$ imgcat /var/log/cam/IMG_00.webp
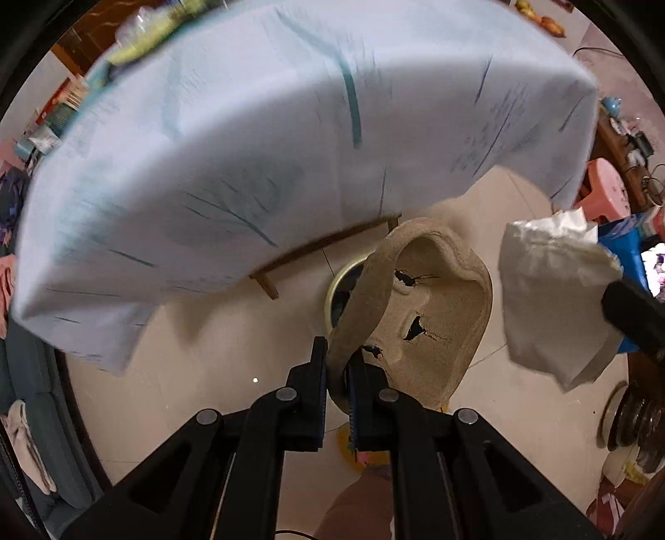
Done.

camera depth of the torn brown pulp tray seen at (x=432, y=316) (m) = 0.145
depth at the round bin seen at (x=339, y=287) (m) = 0.497
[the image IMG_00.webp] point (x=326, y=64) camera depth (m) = 0.086
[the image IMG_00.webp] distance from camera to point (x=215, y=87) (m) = 0.091
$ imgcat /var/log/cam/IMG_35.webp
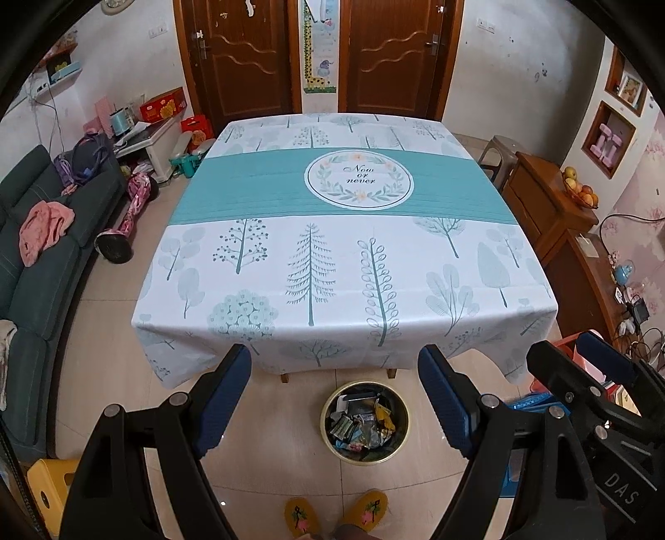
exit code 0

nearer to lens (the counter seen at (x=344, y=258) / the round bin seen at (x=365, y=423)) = counter
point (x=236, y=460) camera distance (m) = 0.684
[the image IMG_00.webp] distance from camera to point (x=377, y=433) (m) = 0.062
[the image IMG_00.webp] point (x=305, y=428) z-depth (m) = 0.066
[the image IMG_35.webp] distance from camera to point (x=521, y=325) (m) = 0.322
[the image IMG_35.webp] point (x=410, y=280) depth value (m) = 0.319
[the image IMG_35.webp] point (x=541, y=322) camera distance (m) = 0.323
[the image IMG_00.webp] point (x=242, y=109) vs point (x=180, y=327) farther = point (x=180, y=327)
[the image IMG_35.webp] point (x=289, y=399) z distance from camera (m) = 0.823
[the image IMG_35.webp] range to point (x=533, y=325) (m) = 0.334
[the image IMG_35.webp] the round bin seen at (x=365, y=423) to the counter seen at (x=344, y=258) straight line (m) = 0.552
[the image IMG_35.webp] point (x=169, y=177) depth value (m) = 1.534
